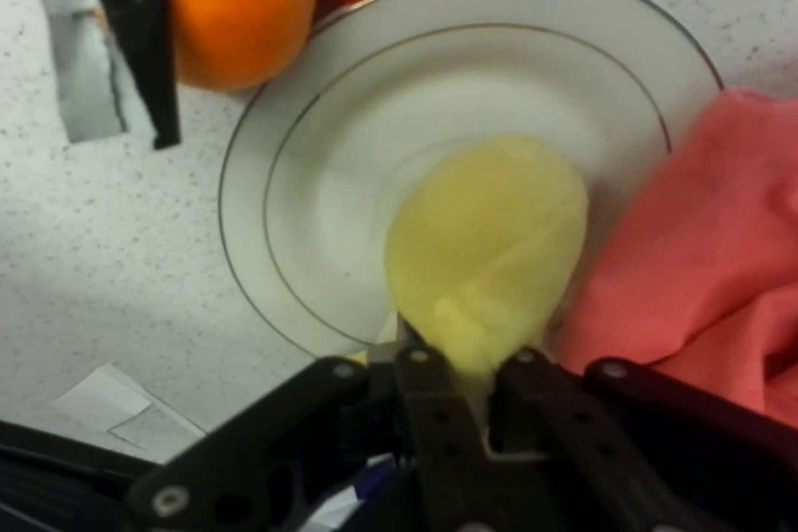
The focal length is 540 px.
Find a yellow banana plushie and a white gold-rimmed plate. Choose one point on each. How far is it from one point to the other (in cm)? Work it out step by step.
Yellow banana plushie: pixel (488, 236), depth ≈ 13.1 cm
White gold-rimmed plate: pixel (332, 222), depth ≈ 18.8 cm
Offset across the image ≈ 3.9 cm
Depth offset = 18.8 − 13.1 = 5.7 cm
Total distance = √(offset across the image² + depth offset²) = √(3.9² + 5.7²) = 6.9 cm
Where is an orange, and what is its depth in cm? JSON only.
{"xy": [240, 38], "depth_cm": 10.7}
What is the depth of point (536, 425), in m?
0.102
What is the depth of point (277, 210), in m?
0.180
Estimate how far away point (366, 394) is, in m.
0.121
